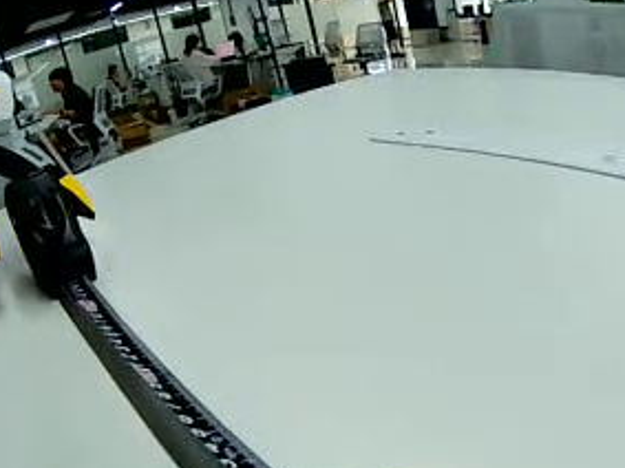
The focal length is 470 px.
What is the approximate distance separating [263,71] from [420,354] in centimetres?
545.2

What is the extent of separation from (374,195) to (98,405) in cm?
25.1

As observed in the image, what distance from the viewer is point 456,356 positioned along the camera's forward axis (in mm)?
182

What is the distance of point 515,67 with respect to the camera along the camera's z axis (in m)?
0.96

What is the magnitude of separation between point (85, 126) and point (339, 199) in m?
4.27

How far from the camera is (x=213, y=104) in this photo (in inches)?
201.85

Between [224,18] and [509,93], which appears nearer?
[509,93]

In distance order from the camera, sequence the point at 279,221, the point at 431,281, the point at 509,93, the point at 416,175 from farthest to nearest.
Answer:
1. the point at 509,93
2. the point at 416,175
3. the point at 279,221
4. the point at 431,281

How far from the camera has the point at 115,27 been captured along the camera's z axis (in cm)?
508.9

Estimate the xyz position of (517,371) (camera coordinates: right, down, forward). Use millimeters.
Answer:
(82, 52, 166)

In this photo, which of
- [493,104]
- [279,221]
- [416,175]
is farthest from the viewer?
[493,104]

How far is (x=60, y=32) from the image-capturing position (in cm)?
484.4

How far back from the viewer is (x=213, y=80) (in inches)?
202.06

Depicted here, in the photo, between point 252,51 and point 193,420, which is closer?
point 193,420

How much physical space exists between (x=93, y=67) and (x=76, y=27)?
605mm

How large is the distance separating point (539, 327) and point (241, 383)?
13.3 cm

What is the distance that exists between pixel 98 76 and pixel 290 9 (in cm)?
254.8

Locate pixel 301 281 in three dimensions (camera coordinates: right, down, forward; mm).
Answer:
(-6, 26, 259)

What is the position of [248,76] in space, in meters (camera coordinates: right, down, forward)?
(-0.696, -1.831, 5.149)

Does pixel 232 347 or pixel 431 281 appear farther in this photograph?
pixel 431 281

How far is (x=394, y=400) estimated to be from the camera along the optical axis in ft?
0.55

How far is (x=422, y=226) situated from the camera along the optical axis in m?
0.30

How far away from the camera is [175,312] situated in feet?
0.82
